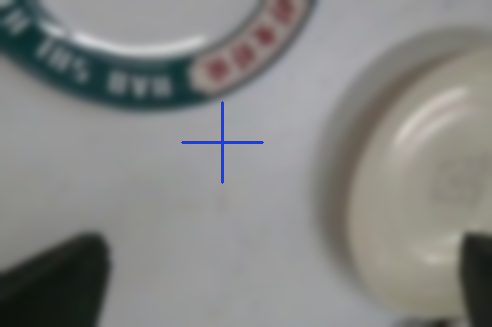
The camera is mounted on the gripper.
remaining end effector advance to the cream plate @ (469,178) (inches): 7.5
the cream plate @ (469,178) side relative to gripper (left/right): right
